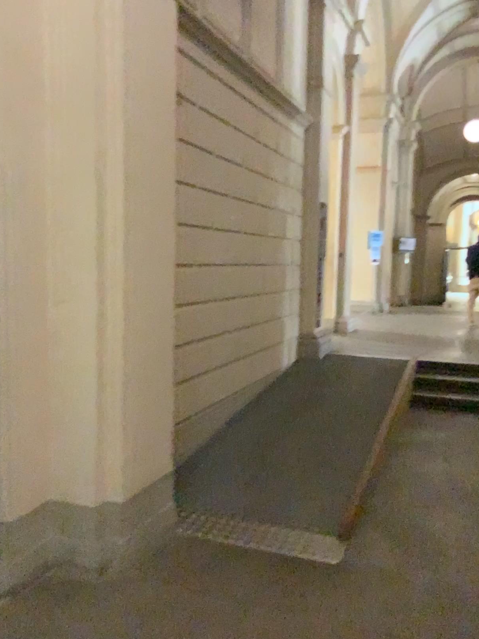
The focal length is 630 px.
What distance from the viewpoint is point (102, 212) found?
2897 millimetres

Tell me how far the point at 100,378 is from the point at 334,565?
1.49 m

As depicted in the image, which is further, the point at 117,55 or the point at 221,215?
the point at 221,215

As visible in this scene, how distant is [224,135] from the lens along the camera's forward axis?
4.90 metres

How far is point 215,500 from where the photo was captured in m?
3.87

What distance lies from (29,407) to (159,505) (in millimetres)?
972

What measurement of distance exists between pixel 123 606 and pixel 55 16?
104 inches

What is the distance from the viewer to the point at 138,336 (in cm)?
315

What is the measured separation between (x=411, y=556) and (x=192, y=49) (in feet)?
11.5

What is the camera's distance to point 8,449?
9.07ft

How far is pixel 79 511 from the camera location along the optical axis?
3.05 meters

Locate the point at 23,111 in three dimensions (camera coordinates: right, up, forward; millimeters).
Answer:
(-953, 915, 2740)

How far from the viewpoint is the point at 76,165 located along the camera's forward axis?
9.43 feet

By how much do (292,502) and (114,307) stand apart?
1.73m

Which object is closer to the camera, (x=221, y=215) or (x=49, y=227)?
(x=49, y=227)

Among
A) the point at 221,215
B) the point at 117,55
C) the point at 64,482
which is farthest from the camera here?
the point at 221,215

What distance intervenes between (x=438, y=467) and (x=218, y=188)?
2627 millimetres

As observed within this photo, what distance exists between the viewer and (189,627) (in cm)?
261

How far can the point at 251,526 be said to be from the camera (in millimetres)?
3542

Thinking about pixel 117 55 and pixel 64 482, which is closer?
pixel 117 55

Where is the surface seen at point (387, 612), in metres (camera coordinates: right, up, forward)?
(0.64, -1.27, 2.76)

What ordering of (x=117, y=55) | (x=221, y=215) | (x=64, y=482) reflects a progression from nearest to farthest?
(x=117, y=55) < (x=64, y=482) < (x=221, y=215)

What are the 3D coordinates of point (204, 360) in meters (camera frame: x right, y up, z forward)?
(-0.27, -0.31, 4.72)
